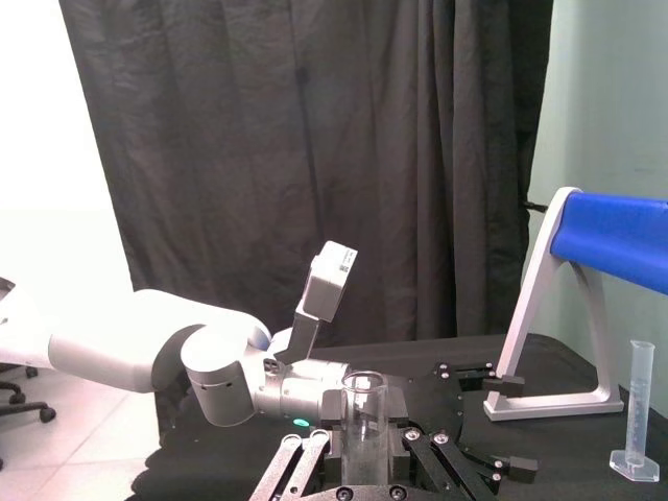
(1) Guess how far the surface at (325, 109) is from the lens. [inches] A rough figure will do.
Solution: 44 in
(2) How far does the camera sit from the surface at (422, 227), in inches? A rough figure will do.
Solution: 38 in
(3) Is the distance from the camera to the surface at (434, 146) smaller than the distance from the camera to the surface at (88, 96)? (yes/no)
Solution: yes
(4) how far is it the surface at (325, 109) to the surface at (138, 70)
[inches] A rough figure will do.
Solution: 22 in
